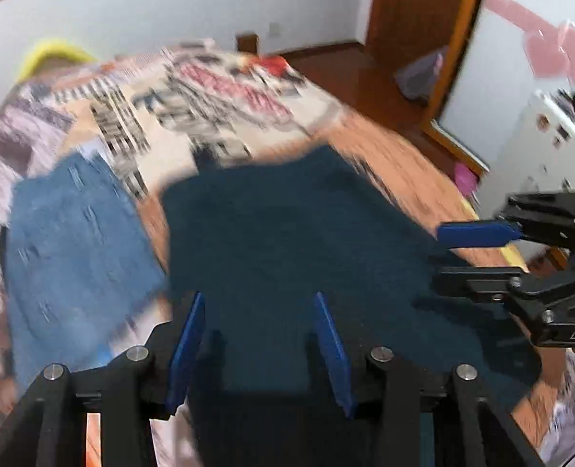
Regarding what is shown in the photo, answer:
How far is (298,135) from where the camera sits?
1.343 feet

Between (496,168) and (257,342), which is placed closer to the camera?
(257,342)

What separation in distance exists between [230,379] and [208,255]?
8.7 centimetres

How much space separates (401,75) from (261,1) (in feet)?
3.197

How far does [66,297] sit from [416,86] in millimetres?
1900

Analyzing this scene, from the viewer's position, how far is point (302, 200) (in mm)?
245

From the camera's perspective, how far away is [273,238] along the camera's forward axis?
0.219 m

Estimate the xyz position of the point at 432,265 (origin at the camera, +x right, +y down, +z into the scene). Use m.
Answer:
(0.118, 0.027, 0.218)

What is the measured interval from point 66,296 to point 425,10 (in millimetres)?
2235

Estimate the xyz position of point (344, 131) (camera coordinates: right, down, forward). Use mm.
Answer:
(88, -153, 422)

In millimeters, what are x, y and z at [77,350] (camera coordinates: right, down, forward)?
(-207, 121, 223)

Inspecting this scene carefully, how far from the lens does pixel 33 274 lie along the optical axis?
0.252 metres

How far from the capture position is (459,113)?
1.168 m

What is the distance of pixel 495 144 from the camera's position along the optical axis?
1.088 meters

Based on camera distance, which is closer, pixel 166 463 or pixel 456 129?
pixel 166 463

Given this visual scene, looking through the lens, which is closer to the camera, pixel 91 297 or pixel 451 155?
pixel 91 297

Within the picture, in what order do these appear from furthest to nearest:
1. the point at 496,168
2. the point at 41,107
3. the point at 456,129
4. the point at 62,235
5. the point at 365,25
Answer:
1. the point at 365,25
2. the point at 456,129
3. the point at 496,168
4. the point at 41,107
5. the point at 62,235

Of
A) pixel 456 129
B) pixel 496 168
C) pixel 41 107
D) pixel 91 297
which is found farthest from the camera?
pixel 456 129

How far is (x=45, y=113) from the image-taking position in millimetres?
376

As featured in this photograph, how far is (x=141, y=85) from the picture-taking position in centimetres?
46.7

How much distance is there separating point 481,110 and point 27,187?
1574 millimetres

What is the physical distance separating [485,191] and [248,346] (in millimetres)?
1152

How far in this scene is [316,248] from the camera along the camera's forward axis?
0.220 metres
